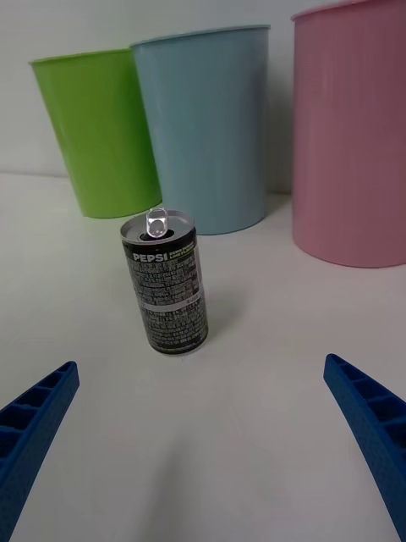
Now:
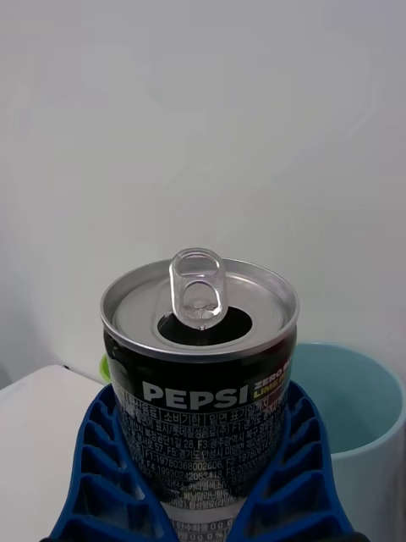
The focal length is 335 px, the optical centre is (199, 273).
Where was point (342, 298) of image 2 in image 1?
out of view
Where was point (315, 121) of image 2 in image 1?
out of view
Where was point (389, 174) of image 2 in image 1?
out of view
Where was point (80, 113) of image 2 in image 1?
out of view
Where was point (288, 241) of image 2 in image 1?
out of view
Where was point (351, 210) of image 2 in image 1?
out of view
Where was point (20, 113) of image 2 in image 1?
out of view
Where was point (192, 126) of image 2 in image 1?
out of view
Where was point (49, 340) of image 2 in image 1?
out of view
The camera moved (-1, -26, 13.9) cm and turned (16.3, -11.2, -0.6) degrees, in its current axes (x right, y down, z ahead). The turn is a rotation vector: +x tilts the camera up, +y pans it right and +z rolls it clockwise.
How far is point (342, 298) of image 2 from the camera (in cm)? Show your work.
Match in image 1: out of view, so can't triangulate
Estimated depth ≈ 35.5 cm
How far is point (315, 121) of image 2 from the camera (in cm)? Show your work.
Match in image 1: out of view, so can't triangulate
Estimated depth ≈ 31.6 cm
